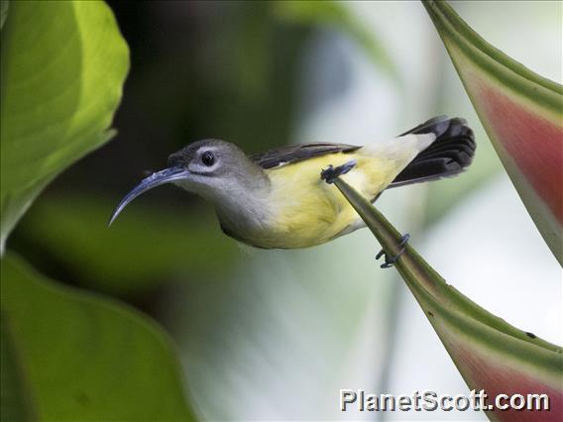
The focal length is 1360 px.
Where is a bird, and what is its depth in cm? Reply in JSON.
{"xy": [299, 187], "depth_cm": 54.1}
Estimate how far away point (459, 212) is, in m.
0.670
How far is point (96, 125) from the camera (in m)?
0.664
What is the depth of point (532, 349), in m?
0.463
